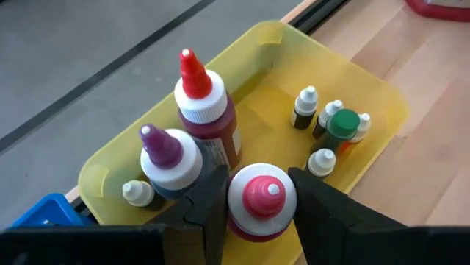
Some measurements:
After turning the image 90 degrees counterclockwise, is the grater above or below the red-capped bottle at column 208, row 116? Return JSON.
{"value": "above"}
For the white lid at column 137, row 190 to be deleted by the crop, which half of the frame should be trimmed off, left or right? Return JSON.
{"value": "left"}
If this photo were flipped top-to-bottom, would the grater be to the left or right of the red-capped bottle at column 208, row 116? Return JSON.
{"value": "right"}
With a dark bar growing down from the image's top, would the grater stay uncovered longer than the red-capped bottle at column 208, row 116? Return JSON.
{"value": "no"}
If a strip of tape covers one side edge of the picture far enough to hide the white lid but not the pink cap at column 265, row 191, which edge is it on: right or left? Return JSON.
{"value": "left"}
To make 'the grater is ___ the camera than the red-capped bottle at column 208, row 116' false, which would you put in the blank, farther from or closer to? Return JSON.
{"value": "closer to"}
